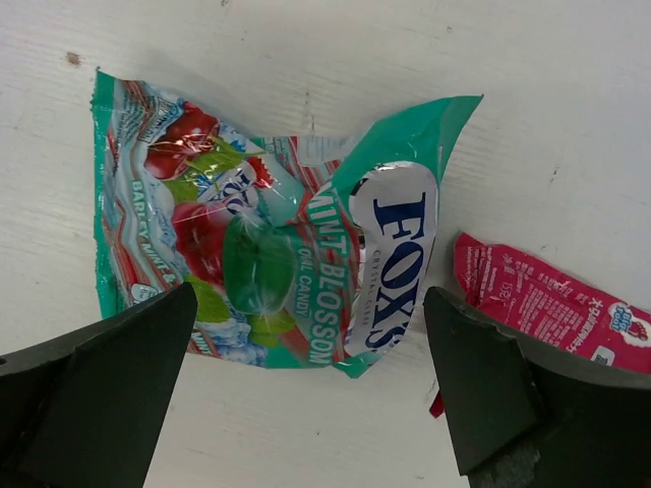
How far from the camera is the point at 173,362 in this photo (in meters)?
0.13

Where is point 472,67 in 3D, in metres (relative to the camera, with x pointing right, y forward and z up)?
(0.058, 0.157, 0.073)

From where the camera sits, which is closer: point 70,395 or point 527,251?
point 70,395

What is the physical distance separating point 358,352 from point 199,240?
84 mm

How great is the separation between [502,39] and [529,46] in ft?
0.04

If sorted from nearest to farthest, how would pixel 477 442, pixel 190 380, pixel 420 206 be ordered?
pixel 477 442, pixel 420 206, pixel 190 380

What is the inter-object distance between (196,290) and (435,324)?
9.8 centimetres

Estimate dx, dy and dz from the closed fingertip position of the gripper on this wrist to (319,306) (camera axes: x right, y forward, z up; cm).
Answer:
(0.4, 0.9, -0.6)

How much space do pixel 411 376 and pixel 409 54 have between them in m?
0.15

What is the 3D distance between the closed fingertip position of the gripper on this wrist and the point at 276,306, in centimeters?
2.0

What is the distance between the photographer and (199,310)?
171 mm

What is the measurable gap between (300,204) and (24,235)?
0.15 m

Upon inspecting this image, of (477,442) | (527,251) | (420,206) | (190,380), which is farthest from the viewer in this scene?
(190,380)

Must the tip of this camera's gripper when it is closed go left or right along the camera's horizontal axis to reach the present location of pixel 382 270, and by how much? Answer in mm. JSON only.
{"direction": "right", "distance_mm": 27}

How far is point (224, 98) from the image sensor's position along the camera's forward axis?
0.557 feet

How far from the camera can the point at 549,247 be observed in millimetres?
174

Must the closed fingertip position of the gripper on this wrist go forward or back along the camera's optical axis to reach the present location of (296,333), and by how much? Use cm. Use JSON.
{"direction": "forward", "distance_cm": 2.0}

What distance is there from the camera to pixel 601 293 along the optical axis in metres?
0.17

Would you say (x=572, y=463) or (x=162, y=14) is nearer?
(x=572, y=463)

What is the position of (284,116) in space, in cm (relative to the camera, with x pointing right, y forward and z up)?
(-1.8, 17.0, 5.7)

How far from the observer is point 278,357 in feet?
0.59

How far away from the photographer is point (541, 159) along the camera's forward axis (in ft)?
0.54

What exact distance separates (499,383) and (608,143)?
0.422 feet

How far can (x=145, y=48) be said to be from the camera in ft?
0.55

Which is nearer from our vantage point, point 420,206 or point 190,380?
point 420,206

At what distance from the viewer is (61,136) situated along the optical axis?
0.596 ft

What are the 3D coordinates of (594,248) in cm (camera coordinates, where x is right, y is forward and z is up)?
(11.7, 17.2, 0.1)
